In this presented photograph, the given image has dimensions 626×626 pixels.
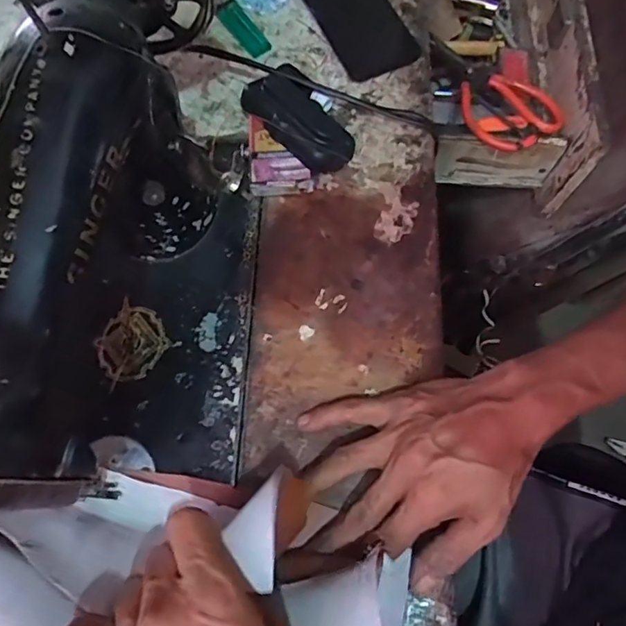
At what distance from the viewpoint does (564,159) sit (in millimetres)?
543

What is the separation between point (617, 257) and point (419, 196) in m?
0.540

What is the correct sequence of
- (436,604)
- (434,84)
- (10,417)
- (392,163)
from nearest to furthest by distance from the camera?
(10,417), (436,604), (392,163), (434,84)

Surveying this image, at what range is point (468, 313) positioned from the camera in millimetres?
849

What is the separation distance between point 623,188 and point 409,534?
1.418 feet

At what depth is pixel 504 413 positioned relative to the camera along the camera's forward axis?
1.129 feet

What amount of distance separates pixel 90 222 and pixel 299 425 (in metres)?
0.200

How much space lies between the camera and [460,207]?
0.756 metres

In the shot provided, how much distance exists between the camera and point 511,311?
1.031 meters

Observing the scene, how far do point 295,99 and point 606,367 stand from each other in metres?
0.326

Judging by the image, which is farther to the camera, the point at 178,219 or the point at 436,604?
the point at 178,219

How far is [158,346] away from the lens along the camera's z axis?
1.379 feet

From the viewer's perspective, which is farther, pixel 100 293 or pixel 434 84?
pixel 434 84

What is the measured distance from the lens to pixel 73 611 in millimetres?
309

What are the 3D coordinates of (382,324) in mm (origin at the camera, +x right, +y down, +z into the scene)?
(55, 8, 414)

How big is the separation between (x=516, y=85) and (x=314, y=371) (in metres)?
0.403

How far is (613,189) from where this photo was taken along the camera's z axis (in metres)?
0.544

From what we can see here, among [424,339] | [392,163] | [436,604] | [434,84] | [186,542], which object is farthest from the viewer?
[434,84]

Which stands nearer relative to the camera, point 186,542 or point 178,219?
point 186,542

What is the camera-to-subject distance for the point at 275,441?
39.4 centimetres

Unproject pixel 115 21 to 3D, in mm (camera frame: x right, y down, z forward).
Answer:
(-116, -172, 303)

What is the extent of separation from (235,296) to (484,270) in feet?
1.196

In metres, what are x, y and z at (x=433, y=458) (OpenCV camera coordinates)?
(0.077, 0.091, 0.335)
